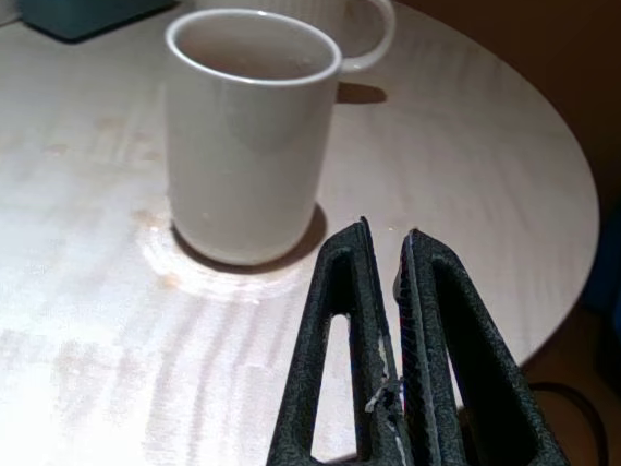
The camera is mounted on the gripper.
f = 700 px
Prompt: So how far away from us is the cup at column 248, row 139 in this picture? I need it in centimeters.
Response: The camera is 27.6 cm from the cup at column 248, row 139.

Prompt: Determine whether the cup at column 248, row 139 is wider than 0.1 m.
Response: no

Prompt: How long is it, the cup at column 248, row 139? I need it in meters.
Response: 0.116 m or so.

